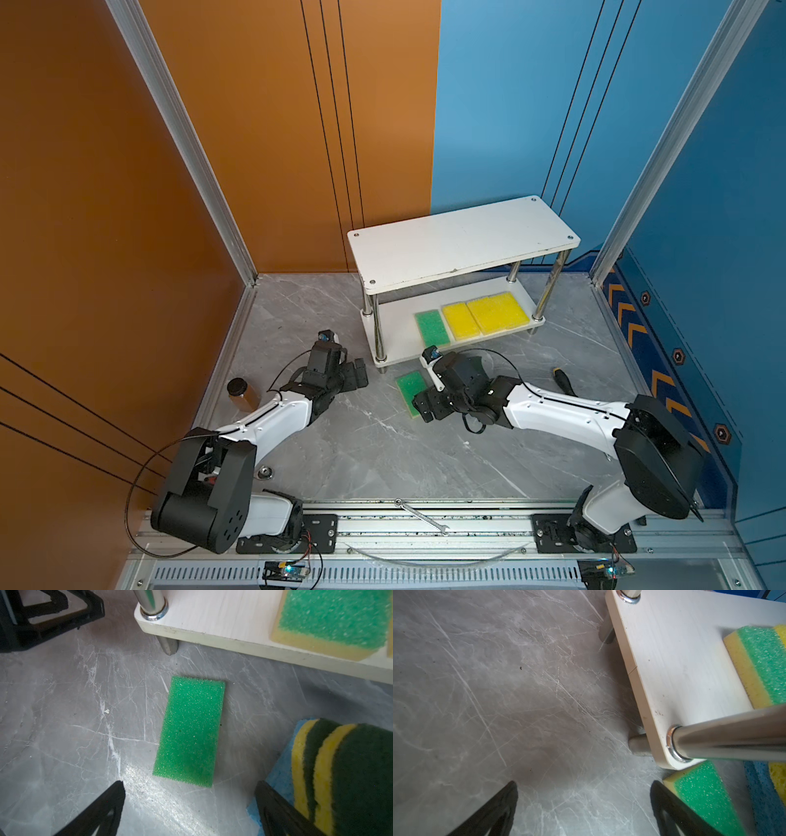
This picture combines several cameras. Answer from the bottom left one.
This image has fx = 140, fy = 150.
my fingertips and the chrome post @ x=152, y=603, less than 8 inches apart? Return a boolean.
True
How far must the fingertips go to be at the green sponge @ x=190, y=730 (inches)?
Around 2.8 inches
